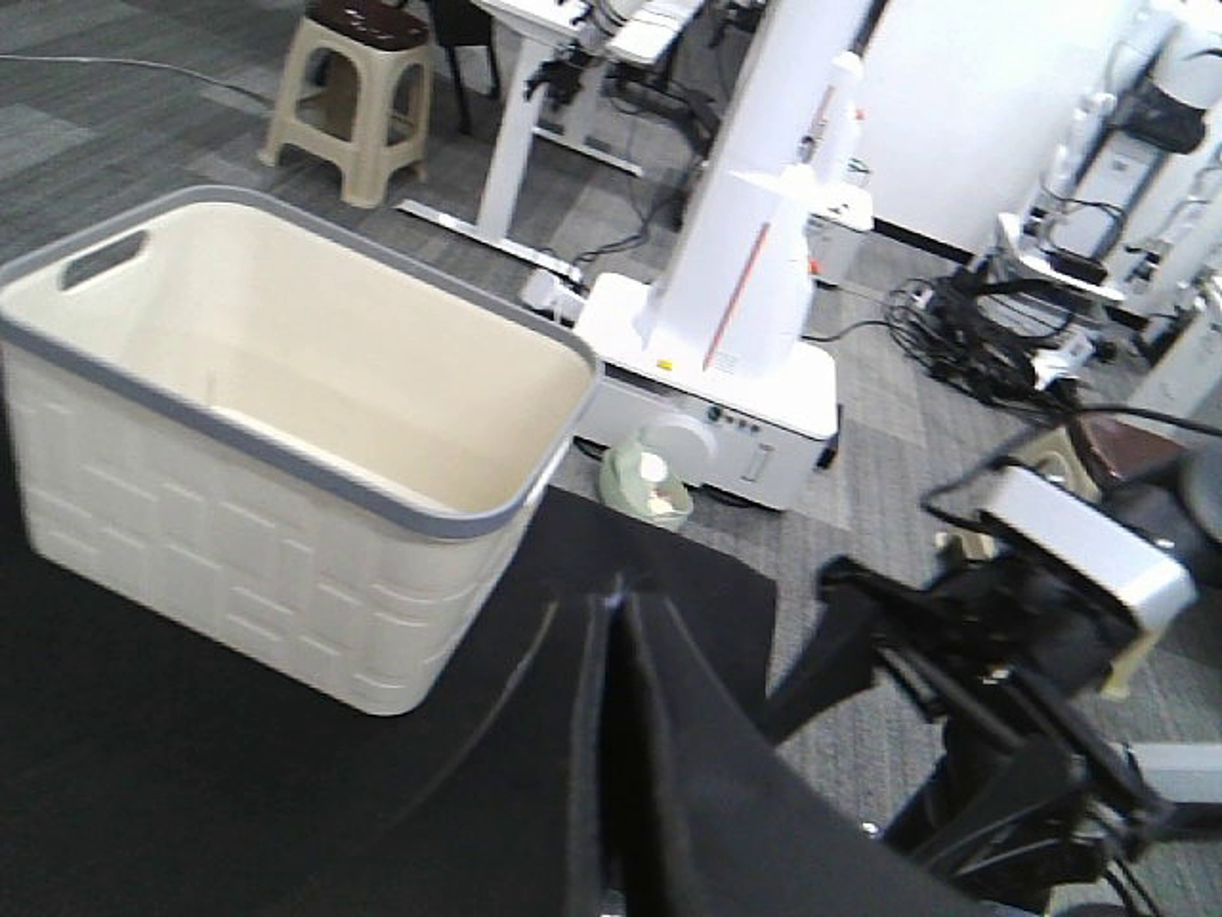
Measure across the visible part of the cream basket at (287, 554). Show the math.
True size ≈ 31.5 cm
Edge pixels: (162, 616), (347, 232)
Size in pixels = √((347 − 162)² + (616 − 232)²) = 426 px
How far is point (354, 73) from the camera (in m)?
2.859
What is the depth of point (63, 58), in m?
3.086
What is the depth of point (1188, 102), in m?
3.156
